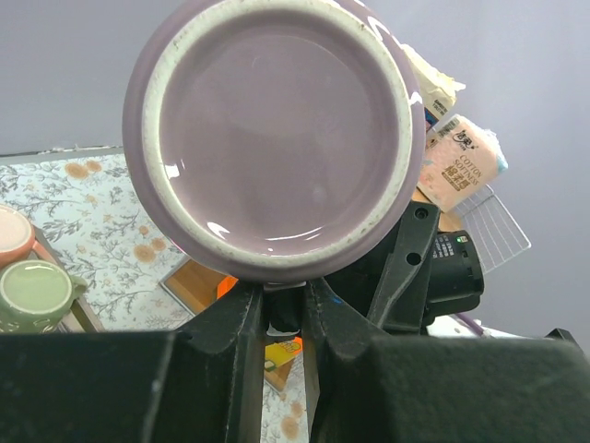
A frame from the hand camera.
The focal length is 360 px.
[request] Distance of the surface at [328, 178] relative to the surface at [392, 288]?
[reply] 0.107 meters
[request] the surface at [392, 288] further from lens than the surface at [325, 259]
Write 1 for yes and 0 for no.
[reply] 1
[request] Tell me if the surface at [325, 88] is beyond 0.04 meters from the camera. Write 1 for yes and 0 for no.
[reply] 1
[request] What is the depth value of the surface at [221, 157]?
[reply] 0.099 meters
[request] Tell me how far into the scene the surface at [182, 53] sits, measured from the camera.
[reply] 0.091 meters
